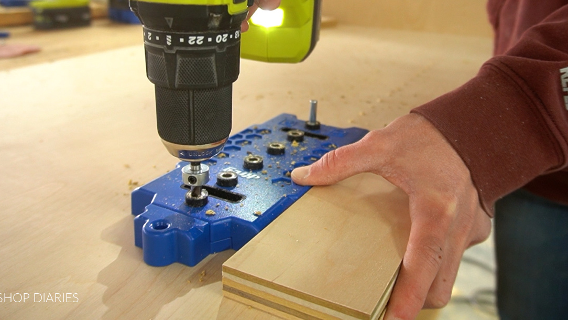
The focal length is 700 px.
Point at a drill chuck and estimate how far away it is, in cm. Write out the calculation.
Position in the image: (191, 74)
Edge pixels: (185, 4), (199, 159)
Size in the image = √((199 − 185)² + (159 − 4)²) = 156 px
Real size ≈ 9.9 cm
Depth = focal length × real size / size in the image = 700 × 9.9 / 156 = 44.4 cm
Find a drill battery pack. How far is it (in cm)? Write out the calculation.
Position in the image: (61, 17)
Edge pixels: (33, 18), (90, 16)
Size in the image = √((90 − 33)² + (18 − 16)²) = 57 px
Real size ≈ 10.9 cm
Depth = focal length × real size / size in the image = 700 × 10.9 / 57 = 133.9 cm
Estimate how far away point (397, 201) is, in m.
0.514
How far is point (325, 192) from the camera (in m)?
0.520
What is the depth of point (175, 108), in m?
0.445
